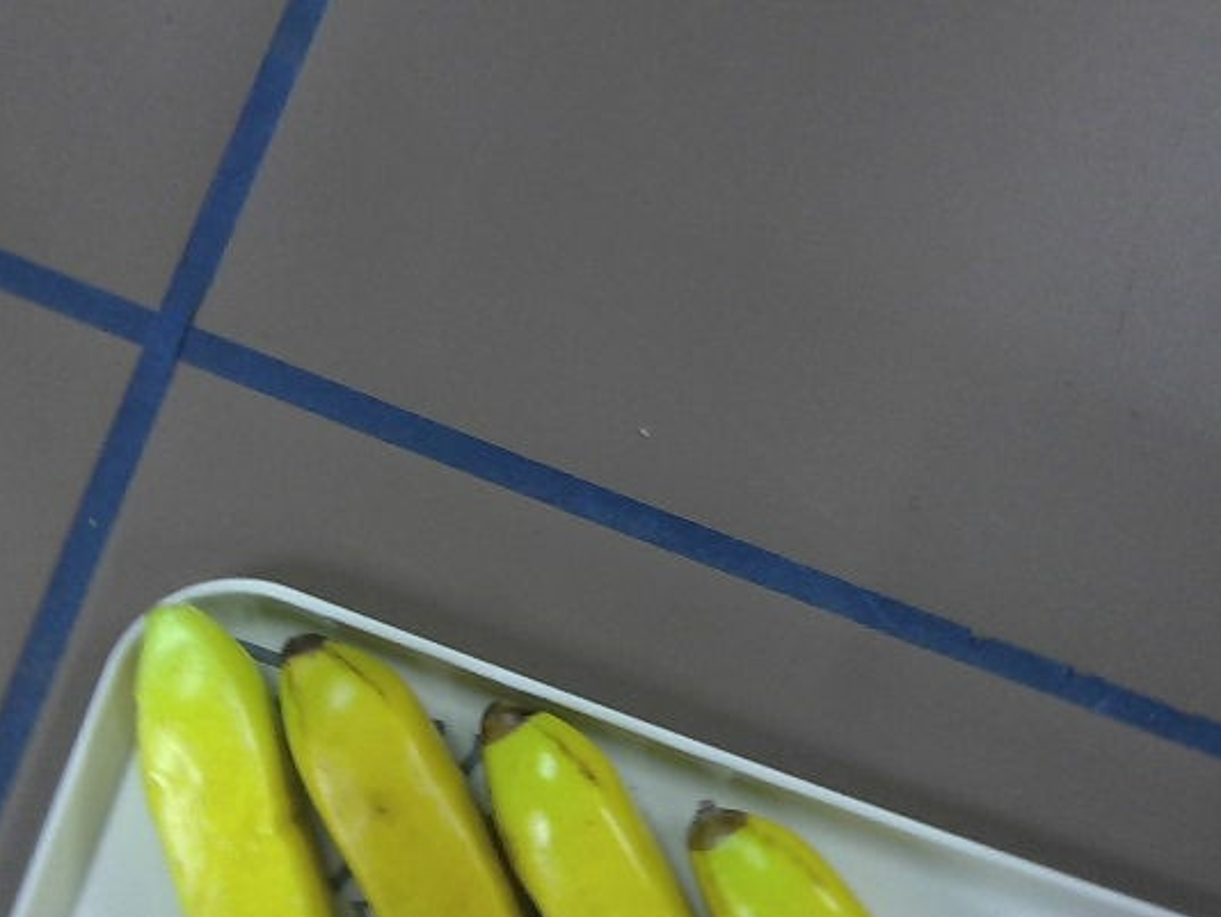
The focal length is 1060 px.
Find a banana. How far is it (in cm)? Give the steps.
Location: (227, 806)
Edges: (163, 840), (301, 801)
Apparent span = √((301 − 163)² + (840 − 801)²) = 143 px
True span ≈ 3.2 cm
Distance = focal length × true span / apparent span = 1060 × 3.2 / 143 = 23.7 cm
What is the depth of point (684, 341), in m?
0.296
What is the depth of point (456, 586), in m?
0.286
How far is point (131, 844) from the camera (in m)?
0.273
